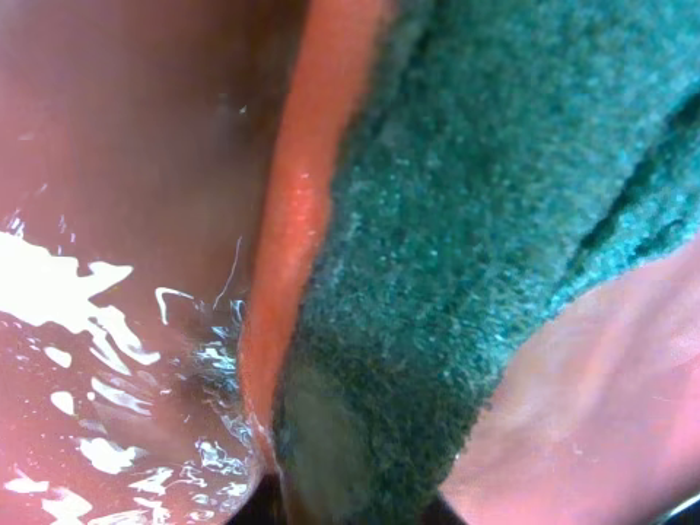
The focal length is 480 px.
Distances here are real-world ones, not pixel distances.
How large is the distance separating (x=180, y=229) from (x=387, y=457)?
0.046 meters

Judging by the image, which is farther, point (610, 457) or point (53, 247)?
point (610, 457)

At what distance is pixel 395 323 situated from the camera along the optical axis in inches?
2.59

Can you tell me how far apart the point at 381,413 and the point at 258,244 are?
0.101 ft

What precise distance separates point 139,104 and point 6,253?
32 mm

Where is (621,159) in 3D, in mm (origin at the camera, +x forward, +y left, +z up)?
(63, -36, 14)

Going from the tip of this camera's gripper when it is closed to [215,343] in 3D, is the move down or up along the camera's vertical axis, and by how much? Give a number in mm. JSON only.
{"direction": "up", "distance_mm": 20}

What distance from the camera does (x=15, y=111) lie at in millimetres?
63

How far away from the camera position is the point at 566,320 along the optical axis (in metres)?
0.082

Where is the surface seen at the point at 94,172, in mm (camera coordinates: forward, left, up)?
(67, 37, 13)

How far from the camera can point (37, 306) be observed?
0.076 m

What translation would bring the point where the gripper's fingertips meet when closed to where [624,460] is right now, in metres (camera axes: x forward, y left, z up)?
(0.005, -0.060, -0.008)

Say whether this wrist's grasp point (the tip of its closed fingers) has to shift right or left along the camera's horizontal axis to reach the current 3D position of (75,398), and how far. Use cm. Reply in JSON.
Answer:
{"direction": "left", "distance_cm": 4.8}

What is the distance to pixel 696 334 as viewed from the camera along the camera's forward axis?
0.087 meters

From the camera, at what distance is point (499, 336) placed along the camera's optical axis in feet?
0.225

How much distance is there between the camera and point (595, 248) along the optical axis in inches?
2.69

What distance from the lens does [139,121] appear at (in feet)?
0.212

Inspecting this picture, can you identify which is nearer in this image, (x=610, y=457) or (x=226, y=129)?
(x=226, y=129)

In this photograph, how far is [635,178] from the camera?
66 mm

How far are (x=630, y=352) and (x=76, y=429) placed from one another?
10.4 cm

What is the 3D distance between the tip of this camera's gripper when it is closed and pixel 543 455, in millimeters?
43

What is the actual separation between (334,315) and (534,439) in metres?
0.058

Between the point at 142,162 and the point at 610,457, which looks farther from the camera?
the point at 610,457

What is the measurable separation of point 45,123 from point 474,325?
2.57 inches

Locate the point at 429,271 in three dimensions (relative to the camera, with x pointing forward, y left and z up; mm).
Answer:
(64, -11, -1)
